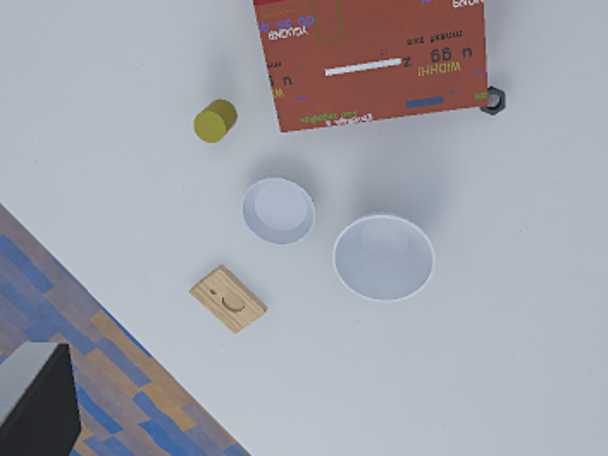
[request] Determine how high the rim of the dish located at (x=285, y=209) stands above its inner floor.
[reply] 12 mm.
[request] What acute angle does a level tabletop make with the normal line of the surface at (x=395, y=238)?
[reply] 90 deg.
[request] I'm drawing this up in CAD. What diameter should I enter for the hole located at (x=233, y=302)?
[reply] 25 mm.
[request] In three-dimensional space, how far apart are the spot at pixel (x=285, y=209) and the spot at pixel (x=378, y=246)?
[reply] 96 mm.
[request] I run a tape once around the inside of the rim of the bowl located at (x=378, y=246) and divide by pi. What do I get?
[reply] 85 mm.
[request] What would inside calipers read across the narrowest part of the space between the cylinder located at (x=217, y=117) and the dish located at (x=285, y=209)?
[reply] 53 mm.
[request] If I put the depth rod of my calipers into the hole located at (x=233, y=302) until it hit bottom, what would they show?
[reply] 5 mm.
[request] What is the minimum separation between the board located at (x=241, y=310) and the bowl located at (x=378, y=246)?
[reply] 114 mm.
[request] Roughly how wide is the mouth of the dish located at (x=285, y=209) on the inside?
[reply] 68 mm.
